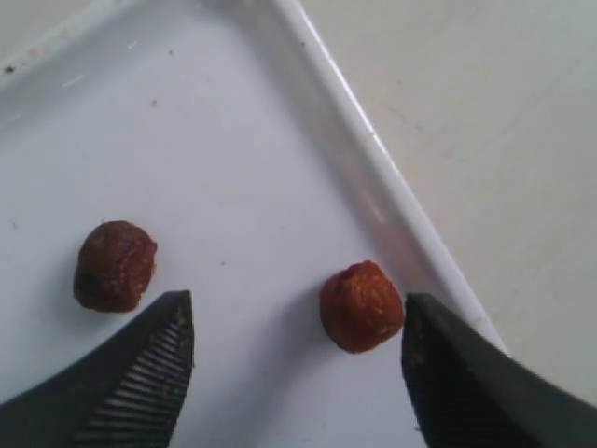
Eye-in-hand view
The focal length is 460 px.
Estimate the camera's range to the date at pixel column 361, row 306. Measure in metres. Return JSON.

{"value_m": 0.129}

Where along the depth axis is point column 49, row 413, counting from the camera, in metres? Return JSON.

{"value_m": 0.065}

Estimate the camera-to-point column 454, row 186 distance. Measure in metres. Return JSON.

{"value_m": 0.150}

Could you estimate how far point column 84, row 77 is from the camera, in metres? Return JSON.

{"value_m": 0.144}

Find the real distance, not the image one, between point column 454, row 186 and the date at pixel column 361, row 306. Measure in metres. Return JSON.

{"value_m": 0.052}

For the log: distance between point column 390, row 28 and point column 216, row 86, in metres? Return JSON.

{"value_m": 0.058}

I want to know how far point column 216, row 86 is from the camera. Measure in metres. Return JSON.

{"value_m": 0.145}

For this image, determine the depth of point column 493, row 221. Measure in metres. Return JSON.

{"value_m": 0.151}

